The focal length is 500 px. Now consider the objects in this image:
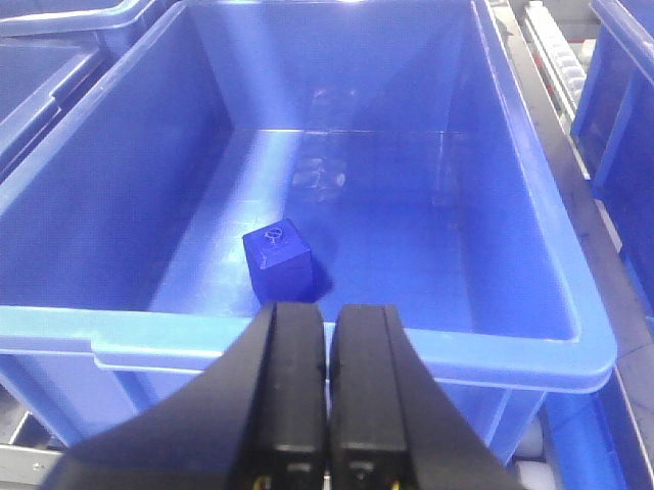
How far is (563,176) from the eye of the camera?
0.546 meters

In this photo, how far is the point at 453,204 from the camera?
53.6 cm

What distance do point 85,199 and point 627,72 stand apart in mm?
491

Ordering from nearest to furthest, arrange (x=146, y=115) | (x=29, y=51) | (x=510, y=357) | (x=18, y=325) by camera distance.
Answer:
(x=510, y=357), (x=18, y=325), (x=146, y=115), (x=29, y=51)

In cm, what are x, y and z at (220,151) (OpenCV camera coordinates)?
(-11.8, -9.0, 64.5)

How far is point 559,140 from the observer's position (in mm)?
598

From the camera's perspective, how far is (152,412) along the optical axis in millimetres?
72

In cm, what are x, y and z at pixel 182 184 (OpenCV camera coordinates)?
(-14.6, -4.3, 56.5)

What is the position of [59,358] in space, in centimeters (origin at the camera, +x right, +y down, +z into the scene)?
(-13.0, 7.0, 26.3)

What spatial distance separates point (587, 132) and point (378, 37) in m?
0.262

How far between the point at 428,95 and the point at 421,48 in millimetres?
58

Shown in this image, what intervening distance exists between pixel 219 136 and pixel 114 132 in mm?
236

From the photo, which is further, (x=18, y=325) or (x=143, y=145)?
(x=143, y=145)

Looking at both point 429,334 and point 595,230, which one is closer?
point 429,334

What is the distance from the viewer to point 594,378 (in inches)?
8.29

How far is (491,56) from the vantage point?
43.6 centimetres

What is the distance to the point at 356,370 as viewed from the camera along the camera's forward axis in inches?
3.59

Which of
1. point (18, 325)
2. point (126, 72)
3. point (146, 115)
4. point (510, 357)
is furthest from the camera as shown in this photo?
point (146, 115)

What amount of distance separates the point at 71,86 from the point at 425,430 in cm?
47.8

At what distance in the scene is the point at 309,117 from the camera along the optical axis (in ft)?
2.164

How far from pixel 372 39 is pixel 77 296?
0.411 metres

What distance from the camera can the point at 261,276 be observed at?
1.352 ft

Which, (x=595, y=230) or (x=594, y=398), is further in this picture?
(x=595, y=230)
